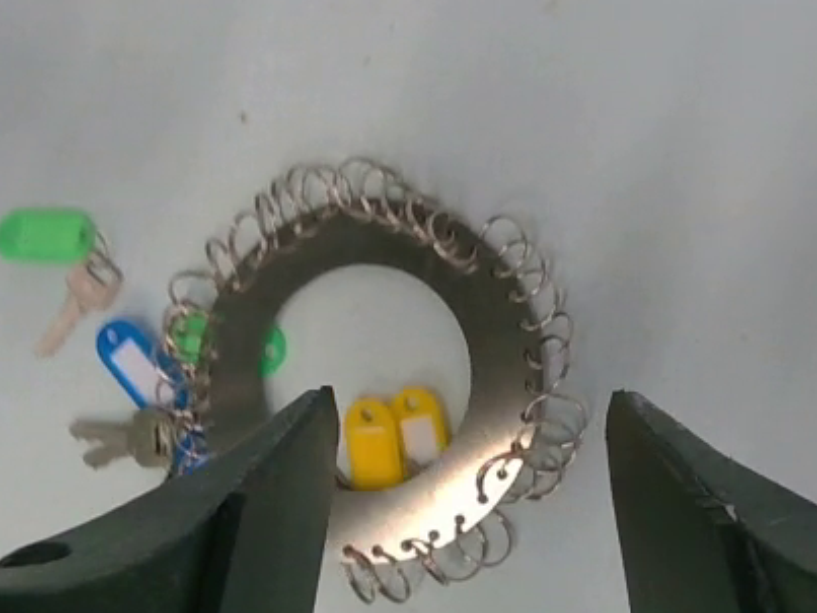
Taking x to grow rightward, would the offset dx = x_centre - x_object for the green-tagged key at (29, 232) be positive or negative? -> positive
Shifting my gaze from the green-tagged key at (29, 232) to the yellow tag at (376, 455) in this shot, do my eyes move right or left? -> right
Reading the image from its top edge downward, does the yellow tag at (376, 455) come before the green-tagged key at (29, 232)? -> no
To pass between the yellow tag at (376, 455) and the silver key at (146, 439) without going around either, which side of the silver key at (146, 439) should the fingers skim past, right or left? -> right
